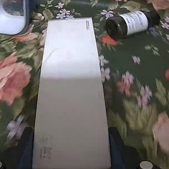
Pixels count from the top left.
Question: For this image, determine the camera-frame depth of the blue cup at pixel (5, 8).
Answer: 7.3in.

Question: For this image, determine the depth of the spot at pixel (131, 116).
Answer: 5.7in.

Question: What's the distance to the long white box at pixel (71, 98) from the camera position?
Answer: 4.6in.

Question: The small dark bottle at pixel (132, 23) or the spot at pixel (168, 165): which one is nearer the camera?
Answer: The spot at pixel (168, 165).

